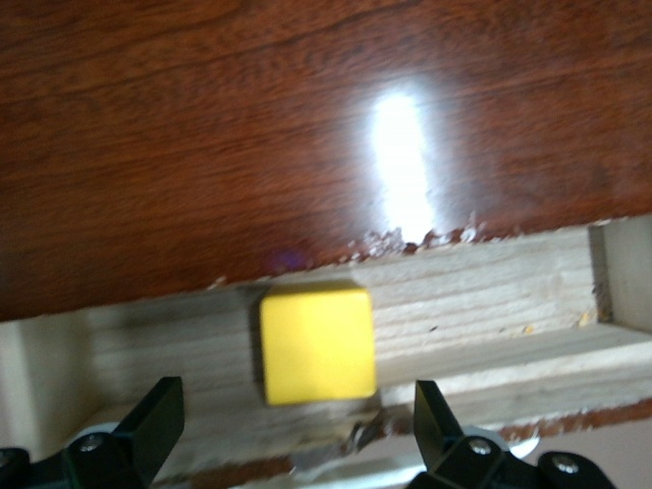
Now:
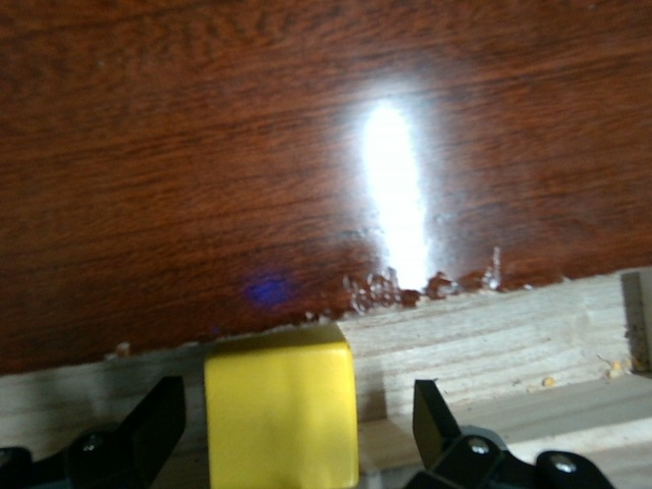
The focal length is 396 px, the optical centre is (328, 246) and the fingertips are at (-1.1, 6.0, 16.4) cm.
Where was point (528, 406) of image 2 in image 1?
[509, 347]
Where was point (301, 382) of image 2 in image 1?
[333, 319]
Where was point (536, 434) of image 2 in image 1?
[512, 363]
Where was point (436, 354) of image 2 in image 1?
[436, 306]
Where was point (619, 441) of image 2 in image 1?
[577, 367]
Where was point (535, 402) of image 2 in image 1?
[515, 344]
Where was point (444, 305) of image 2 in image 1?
[439, 261]
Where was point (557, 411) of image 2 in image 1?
[532, 348]
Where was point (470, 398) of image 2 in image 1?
[463, 343]
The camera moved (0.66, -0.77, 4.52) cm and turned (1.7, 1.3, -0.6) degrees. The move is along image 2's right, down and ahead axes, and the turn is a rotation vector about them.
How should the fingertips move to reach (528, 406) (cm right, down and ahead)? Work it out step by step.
Match in image 1: (509, 347)
Lens distortion: small
Without the rotation = (509, 347) rotated by (-1.7, -1.3, 0.6) degrees = (499, 360)
Disparity in y = 360 − 406 = -46 px
Pixels from centre = 360 − 246 = 114 px
Depth = (focal length × move down − pixels from centre × move ahead) / disparity = (396 × (-0.77) − 114 × 4.52) / (-46) = (-304.92 − 515.28) / (-46) = -820.2 / (-46) = 17.8 cm
Right of the camera ≈ 9.1 cm
Down from the camera ≈ 7.3 cm
From the fingertips = (right, down, depth) − fingertips = (9.1, 7.3, 17.8) − (-1.1, 6.0, 16.4) = (10.2, 1.3, 1.4) cm
Between the fingers? no
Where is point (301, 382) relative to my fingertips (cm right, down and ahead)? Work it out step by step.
Match in image 1: (333, 319)
Lens distortion: small
Without the rotation = (333, 319) rotated by (-1.7, -1.3, 0.6) degrees = (323, 331)
Disparity in y = 331 − 382 = -51 px
Pixels from centre = 331 − 246 = 85 px
Depth = (focal length × move down − pixels from centre × move ahead) / disparity = (396 × (-0.77) − 85 × 4.52) / (-51) = (-304.92 − 384.2) / (-51) = -689.12 / (-51) = 13.5 cm
Right of the camera = (x − centre x) × depth / focal length = (301 − 328) × 13.5 / 396 = -0.9 cm
Down from the camera = (y − centre y) × depth / focal length = (382 − 246) × 13.5 / 396 = 4.6 cm
From the fingertips = (right, down, depth) − fingertips = (-0.9, 4.6, 13.5) − (-1.1, 6.0, 16.4) = (0.2, -1.4, -2.9) cm
Between the fingers? maybe
